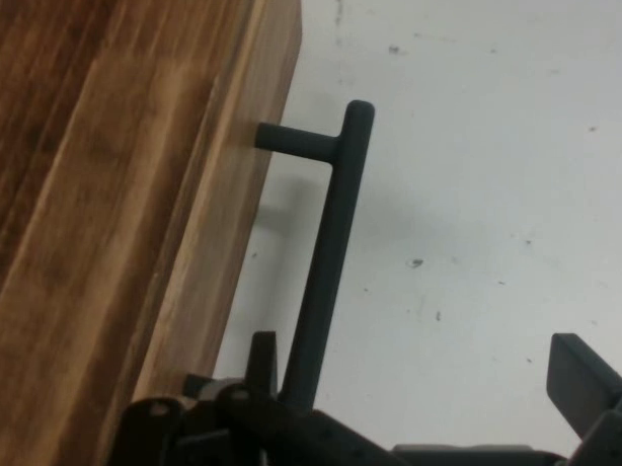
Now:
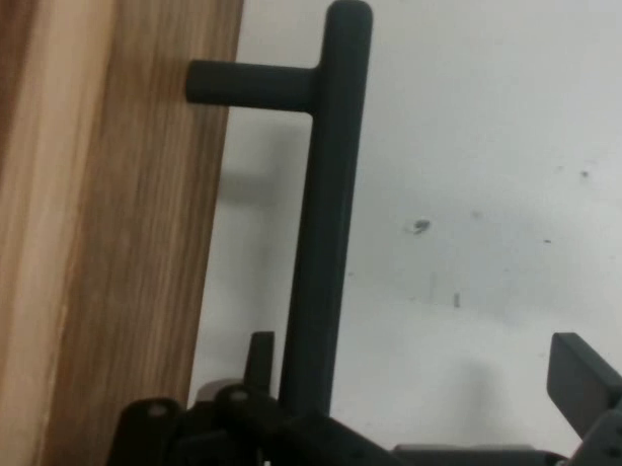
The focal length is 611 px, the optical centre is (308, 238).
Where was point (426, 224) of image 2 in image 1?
[421, 262]
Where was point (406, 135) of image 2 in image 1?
[411, 203]
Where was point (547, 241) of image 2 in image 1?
[501, 283]
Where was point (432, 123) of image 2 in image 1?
[428, 197]
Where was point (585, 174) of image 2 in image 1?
[528, 242]
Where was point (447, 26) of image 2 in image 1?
[442, 136]
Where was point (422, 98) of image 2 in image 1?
[423, 180]
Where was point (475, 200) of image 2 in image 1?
[455, 251]
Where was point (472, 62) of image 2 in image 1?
[458, 160]
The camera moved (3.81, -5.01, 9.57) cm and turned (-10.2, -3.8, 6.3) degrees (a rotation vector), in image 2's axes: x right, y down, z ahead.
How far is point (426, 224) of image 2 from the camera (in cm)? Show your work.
Match in image 1: (421, 262)
Lens distortion: small
Corrected for the turn = (421, 262) rotated by (10.2, 3.8, -6.3) degrees = (461, 137)
Shift in y = 137 − 224 = -87 px
Pixels from centre = 137 − 238 = -101 px
Depth = (focal length × move down − pixels from centre × move ahead) / shift = (611 × (-5.01) − (-101) × 9.57) / (-87) = (-3061.11 − (-966.57)) / (-87) = -2094.54 / (-87) = 24.1 cm
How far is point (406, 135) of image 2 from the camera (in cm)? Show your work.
Match in image 1: (411, 203)
Lens distortion: small
Corrected for the turn = (411, 203) rotated by (10.2, 3.8, -6.3) degrees = (446, 76)
Shift in y = 76 − 135 = -59 px
Pixels from centre = 76 − 238 = -162 px
Depth = (focal length × move down − pixels from centre × move ahead) / shift = (611 × (-5.01) − (-162) × 9.57) / (-59) = (-3061.11 − (-1550.34)) / (-59) = -1510.77 / (-59) = 25.6 cm
